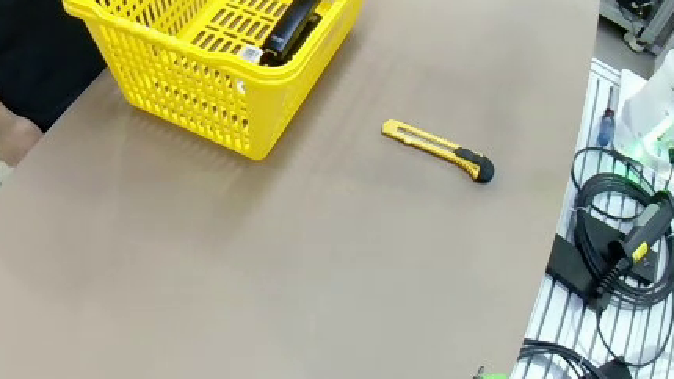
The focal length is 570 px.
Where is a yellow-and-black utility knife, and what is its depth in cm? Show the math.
Pixel: (463, 157)
Edge pixels: (387, 121), (493, 175)
Size in the image = sqrt((493 - 387)^2 + (175 - 121)^2) = 119 px
True size ≈ 14.4 cm
Distance = focal length * true size / size in the image = 570 * 14.4 / 119 = 69.0 cm
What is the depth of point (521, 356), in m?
0.688
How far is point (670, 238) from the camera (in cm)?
78.9
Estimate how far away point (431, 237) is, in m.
0.610
